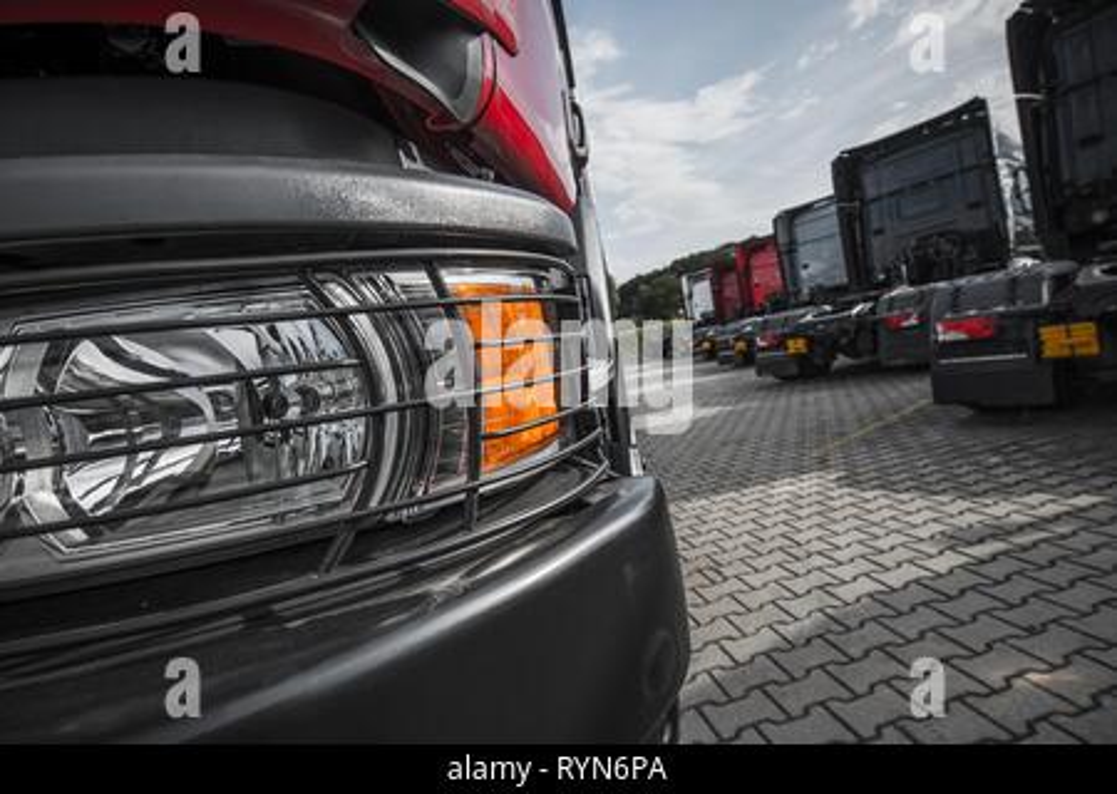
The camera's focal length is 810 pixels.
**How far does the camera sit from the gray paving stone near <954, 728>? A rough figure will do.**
Roughly 1.28 m.

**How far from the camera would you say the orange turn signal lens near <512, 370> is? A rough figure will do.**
Roughly 0.98 m from the viewpoint.

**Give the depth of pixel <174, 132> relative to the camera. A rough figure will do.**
It's about 0.89 m away.

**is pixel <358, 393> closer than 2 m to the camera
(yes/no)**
yes

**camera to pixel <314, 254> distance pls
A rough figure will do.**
0.87 m, roughly.

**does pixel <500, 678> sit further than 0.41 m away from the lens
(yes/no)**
yes

